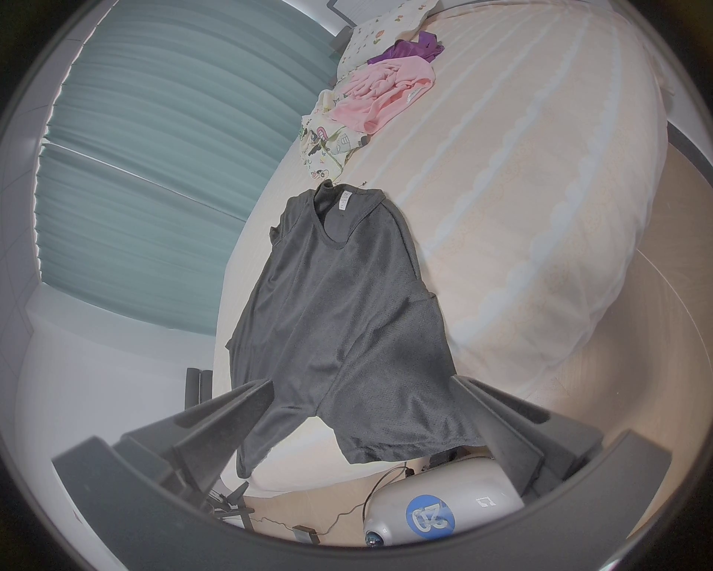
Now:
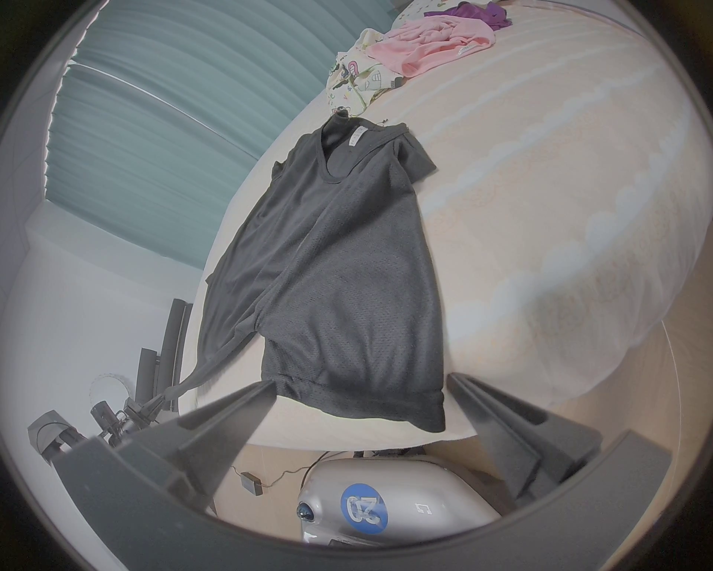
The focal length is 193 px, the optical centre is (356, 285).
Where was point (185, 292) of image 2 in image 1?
[199, 360]
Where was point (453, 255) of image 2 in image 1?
[445, 292]
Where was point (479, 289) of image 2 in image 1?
[467, 311]
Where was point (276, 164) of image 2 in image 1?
[272, 229]
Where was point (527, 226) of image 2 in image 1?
[489, 260]
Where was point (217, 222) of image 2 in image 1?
[216, 287]
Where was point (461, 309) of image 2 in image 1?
[458, 327]
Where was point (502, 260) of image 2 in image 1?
[477, 288]
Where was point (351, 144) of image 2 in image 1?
[341, 208]
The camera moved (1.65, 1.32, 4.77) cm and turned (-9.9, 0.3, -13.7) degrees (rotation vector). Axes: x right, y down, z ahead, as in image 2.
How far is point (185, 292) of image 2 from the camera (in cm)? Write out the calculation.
In image 1: (199, 360)
Lens distortion: too large to triangulate
Estimated depth: about 180.9 cm
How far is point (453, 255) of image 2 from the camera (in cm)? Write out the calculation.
In image 1: (445, 292)
Lens distortion: too large to triangulate
Estimated depth: about 9.6 cm
